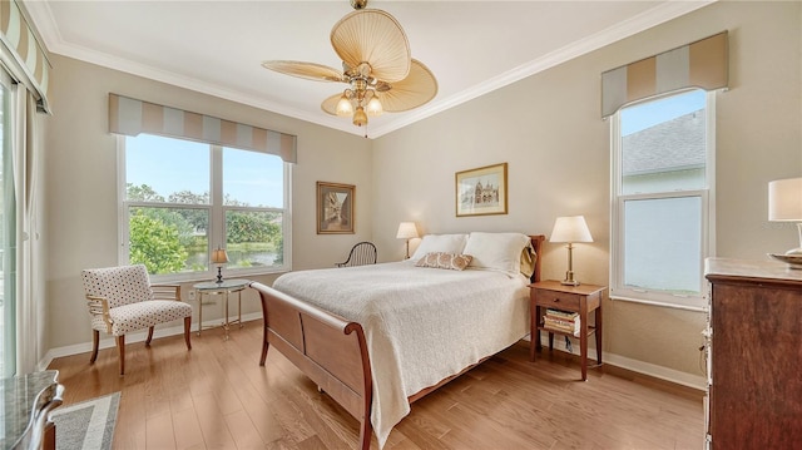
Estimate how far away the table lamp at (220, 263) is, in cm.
329.1
